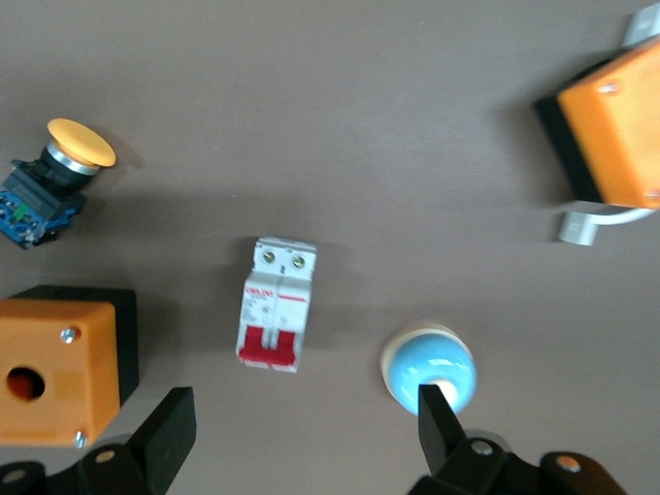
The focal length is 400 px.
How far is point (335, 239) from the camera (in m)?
0.28
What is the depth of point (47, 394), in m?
0.22
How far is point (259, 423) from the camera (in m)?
0.30
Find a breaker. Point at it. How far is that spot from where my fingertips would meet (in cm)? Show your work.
Where the fingertips would meet: pixel (306, 394), depth ≈ 16.4 cm
Breaker: pixel (278, 284), depth ≈ 22.1 cm
Forward = object depth - fingertip depth = 22.1 - 16.4 = 5.7 cm
Right of the fingertips ≈ -1.9 cm
Down from the fingertips ≈ -4.0 cm
Distance = √(forward² + right² + down²) = √(5.7² + (-1.9)² + (-4.0)²) = 7.2 cm
